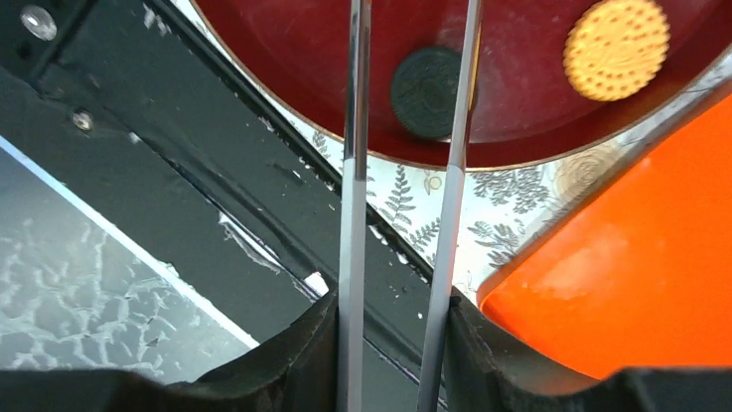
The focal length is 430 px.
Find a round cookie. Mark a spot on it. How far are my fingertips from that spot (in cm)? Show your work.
Where the fingertips would meet: at (394, 296), depth ≈ 14.9 cm
Round cookie: at (616, 47), depth ≈ 21.0 cm
Ahead = object depth - fingertip depth = 21.0 - 14.9 = 6.1 cm
Right of the fingertips ≈ 10.9 cm
Down from the fingertips ≈ -11.5 cm
Distance = √(ahead² + right² + down²) = √(6.1² + 10.9² + (-11.5)²) = 17.0 cm
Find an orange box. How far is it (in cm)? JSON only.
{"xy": [665, 280], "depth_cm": 27.2}
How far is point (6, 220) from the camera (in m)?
0.270
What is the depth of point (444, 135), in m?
0.229
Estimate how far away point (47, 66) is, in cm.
23.2
